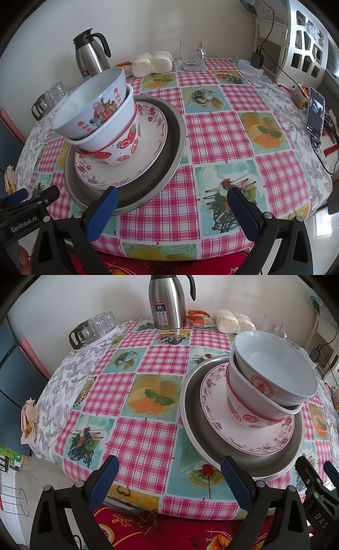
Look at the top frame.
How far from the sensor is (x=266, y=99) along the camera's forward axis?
0.978ft

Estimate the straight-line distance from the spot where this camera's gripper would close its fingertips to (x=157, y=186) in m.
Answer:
0.023

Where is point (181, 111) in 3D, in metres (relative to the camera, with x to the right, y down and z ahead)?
(0.023, -0.088, 0.296)

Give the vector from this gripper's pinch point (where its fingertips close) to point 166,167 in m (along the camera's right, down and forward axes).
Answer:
(-0.007, -0.013, 0.032)

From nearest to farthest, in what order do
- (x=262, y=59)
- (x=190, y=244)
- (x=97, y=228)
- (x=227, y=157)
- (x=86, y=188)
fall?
(x=97, y=228) < (x=190, y=244) < (x=86, y=188) < (x=227, y=157) < (x=262, y=59)

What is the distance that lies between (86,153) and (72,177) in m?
0.087

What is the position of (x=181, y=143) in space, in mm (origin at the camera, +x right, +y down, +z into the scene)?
(13, -8, 170)

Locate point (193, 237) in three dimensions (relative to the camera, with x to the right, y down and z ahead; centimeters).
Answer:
(3.1, 12.7, 15.4)

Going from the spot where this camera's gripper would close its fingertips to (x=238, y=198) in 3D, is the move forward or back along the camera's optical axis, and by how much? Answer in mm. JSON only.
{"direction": "back", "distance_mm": 45}

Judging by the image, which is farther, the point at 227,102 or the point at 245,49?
the point at 245,49

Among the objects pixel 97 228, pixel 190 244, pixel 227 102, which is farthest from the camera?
pixel 227 102

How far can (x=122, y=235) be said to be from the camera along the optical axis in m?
0.161

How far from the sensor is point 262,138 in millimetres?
231

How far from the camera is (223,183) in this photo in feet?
0.637

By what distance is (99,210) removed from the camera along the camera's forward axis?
0.228ft

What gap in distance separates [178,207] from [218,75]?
427mm

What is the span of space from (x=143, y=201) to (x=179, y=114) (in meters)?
0.138

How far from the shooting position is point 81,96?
0.502 ft

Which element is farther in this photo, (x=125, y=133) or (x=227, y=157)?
(x=227, y=157)

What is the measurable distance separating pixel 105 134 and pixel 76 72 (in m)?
0.745

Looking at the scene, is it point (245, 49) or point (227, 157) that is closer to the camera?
point (227, 157)

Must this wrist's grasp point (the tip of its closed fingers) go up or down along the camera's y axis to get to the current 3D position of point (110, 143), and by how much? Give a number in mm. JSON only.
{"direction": "up", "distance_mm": 43}

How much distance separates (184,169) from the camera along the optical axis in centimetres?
21.8

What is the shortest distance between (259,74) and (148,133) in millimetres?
508

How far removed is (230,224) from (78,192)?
23.9cm

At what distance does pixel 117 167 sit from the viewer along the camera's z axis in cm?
19.4

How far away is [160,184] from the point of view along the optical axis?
0.144 metres
